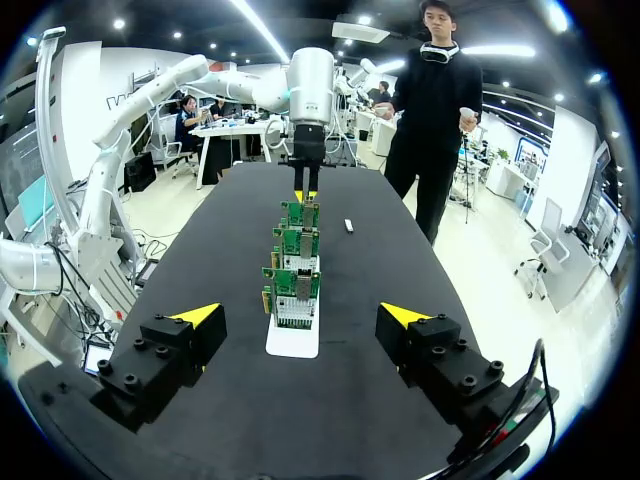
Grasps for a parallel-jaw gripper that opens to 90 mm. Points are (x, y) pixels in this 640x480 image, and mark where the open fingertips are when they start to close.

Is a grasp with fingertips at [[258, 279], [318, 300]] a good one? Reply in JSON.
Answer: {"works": true}

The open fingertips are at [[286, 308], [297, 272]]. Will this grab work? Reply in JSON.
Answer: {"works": true}

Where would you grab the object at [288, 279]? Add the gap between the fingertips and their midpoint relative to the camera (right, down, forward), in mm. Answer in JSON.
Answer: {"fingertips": [[259, 281], [324, 292]], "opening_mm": 78, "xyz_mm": [-20, 62, 237]}

